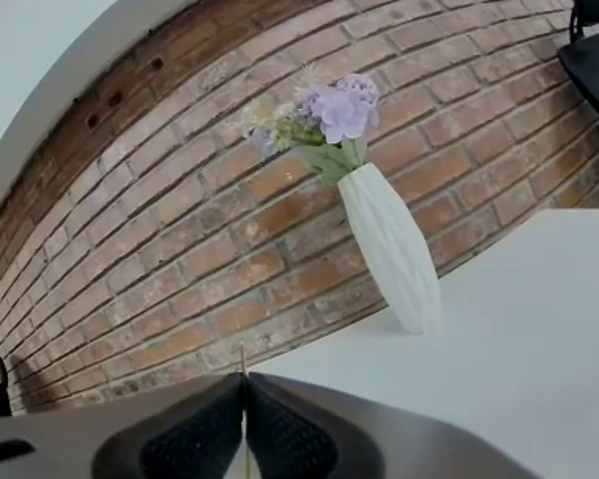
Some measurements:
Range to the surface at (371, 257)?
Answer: 300 mm.
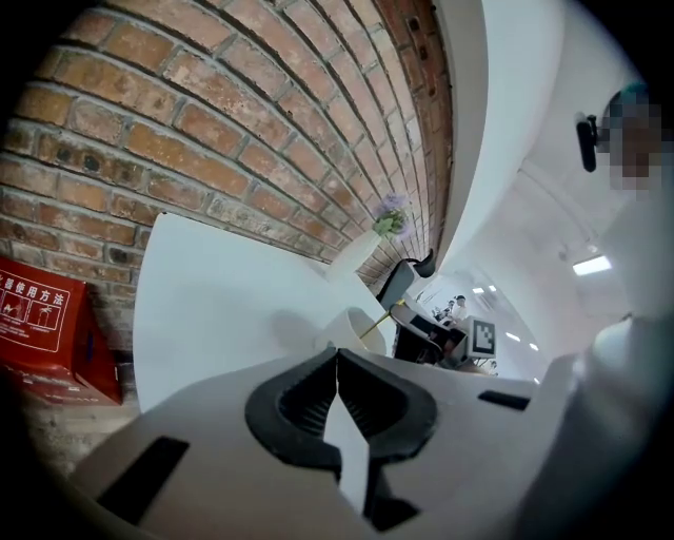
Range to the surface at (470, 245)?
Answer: 2580 mm.
